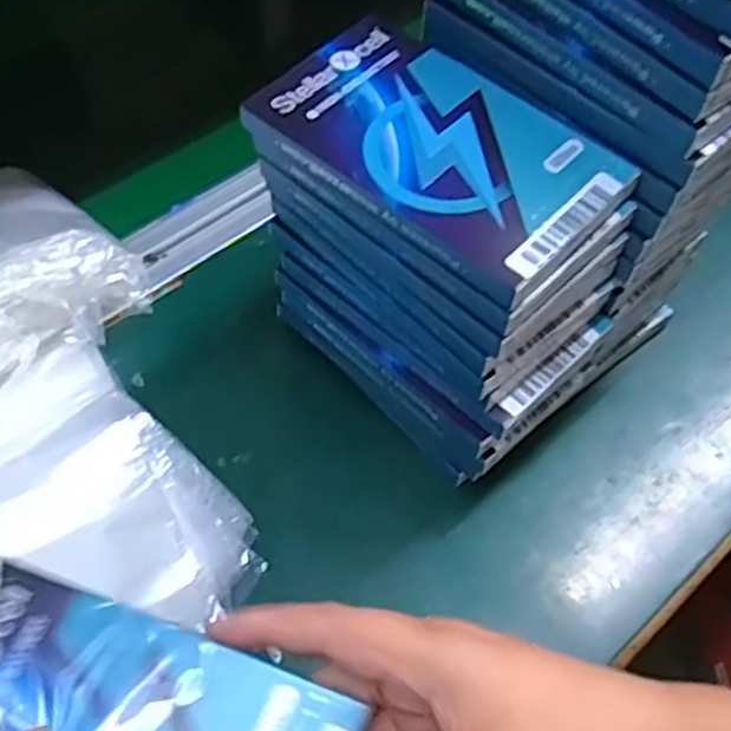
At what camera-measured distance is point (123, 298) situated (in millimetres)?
423

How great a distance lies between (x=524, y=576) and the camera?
0.359 m

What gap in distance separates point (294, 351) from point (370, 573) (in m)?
0.125

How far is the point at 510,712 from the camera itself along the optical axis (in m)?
0.233

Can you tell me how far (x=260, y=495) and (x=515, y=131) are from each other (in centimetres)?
19.2

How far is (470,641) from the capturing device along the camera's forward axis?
0.244 meters

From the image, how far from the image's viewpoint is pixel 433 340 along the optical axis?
333 millimetres

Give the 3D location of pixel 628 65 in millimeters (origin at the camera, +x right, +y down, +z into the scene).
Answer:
(94, -106, 301)

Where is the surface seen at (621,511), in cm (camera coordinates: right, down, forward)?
(12.1, 6.9, 37.9)

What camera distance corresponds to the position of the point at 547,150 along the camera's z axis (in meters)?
0.316

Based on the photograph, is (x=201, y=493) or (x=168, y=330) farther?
(x=168, y=330)

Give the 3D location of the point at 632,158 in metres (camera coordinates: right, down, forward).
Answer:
(0.101, -0.077, 0.315)

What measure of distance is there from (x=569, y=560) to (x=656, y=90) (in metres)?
0.196

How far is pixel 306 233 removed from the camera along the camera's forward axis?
14.22 inches

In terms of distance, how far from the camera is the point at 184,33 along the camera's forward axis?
0.904 m

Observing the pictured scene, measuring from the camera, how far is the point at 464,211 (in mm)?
297

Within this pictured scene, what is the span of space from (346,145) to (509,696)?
202 millimetres

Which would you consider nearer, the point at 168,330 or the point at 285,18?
the point at 168,330

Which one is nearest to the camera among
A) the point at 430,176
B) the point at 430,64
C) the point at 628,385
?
the point at 430,176

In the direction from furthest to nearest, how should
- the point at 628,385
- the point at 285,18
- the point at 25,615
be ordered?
the point at 285,18, the point at 628,385, the point at 25,615

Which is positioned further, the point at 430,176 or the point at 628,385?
the point at 628,385

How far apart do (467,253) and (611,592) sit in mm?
168

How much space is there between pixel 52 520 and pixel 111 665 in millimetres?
128
